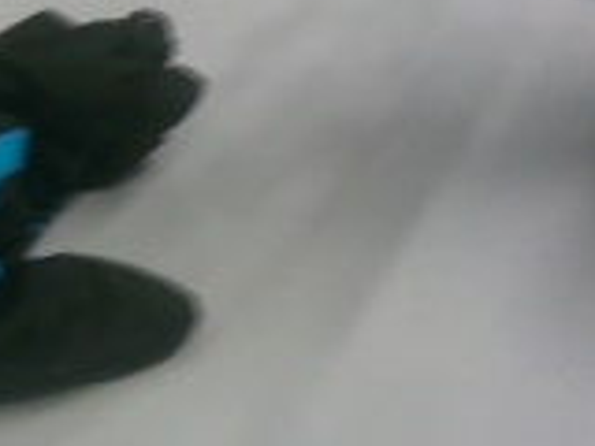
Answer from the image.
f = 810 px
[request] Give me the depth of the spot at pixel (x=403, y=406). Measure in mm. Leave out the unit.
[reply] 301
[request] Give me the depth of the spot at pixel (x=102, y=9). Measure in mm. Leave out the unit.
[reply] 465
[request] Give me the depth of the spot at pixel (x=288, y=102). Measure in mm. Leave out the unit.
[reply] 422
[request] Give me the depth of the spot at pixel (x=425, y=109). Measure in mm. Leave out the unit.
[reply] 437
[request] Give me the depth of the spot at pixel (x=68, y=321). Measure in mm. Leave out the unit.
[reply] 270
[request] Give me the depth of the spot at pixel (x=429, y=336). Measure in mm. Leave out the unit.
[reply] 326
